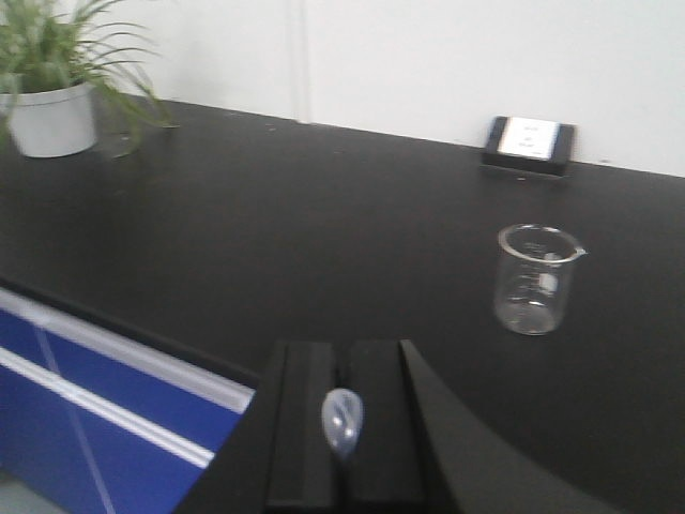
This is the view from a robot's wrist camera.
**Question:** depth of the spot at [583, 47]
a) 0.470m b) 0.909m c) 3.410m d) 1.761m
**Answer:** b

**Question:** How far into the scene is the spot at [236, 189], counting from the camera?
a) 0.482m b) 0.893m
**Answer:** b

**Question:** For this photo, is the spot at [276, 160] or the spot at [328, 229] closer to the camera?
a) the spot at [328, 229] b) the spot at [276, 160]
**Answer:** a

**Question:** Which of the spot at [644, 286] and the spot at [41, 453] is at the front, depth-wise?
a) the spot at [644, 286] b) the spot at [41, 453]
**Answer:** a

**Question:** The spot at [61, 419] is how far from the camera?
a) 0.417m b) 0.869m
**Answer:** b

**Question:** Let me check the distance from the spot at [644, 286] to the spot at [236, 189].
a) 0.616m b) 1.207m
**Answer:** a

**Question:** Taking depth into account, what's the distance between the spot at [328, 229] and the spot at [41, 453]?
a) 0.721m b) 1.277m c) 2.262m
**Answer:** a

